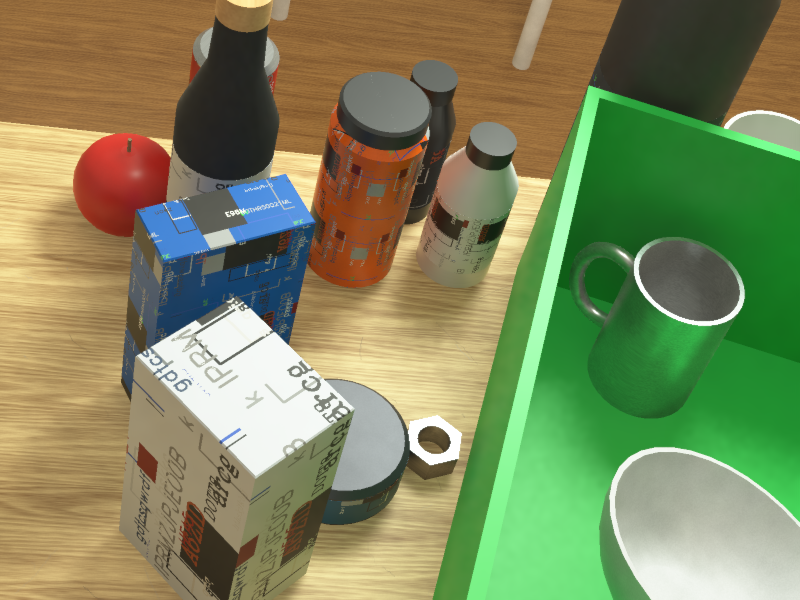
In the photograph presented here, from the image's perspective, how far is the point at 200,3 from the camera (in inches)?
86.91

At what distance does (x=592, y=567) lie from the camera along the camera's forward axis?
2.825 feet

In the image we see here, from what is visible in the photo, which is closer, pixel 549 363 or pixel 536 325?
pixel 536 325

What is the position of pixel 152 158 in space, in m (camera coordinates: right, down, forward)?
(-0.156, -0.089, 0.922)

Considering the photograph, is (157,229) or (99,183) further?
(99,183)

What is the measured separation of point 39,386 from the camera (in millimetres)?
870

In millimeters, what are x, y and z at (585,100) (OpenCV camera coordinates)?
(110, -118, 869)

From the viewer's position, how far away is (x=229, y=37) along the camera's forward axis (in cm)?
78.6

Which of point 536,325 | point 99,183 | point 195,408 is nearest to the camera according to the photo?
point 195,408

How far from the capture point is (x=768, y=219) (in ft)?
2.99

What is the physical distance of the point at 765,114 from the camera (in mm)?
1040

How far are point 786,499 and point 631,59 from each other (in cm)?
29.2

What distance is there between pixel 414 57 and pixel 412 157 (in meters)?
1.38

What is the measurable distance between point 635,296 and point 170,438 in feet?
1.03

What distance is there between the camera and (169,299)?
0.77m

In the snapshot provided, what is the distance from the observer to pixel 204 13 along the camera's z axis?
7.201 ft

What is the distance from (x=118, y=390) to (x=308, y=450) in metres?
0.23
